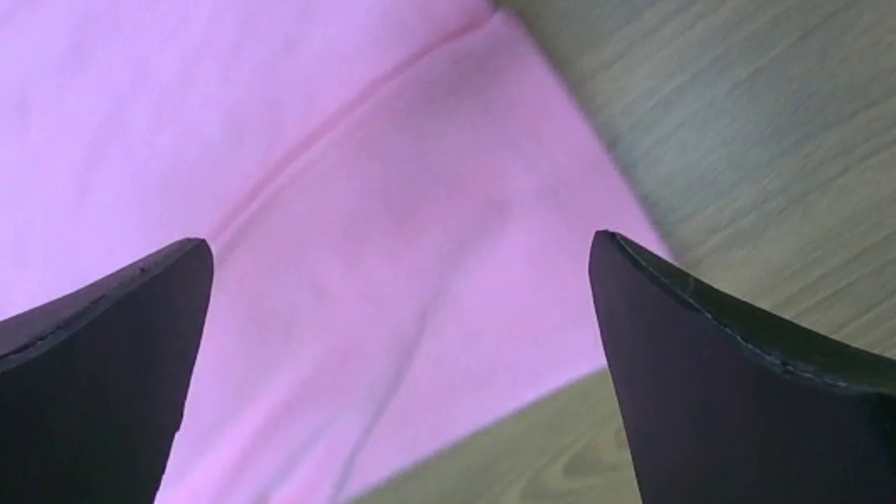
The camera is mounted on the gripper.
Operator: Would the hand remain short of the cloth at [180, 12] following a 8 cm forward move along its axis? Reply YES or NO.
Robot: YES
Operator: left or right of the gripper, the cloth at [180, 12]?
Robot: Horizontally, the cloth at [180, 12] is offset from the gripper to the left.
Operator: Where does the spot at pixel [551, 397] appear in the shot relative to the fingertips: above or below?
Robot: The spot at pixel [551, 397] appears below the fingertips in the shot.
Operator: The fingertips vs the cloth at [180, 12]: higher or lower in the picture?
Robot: In the picture, the fingertips appear lower than the cloth at [180, 12].
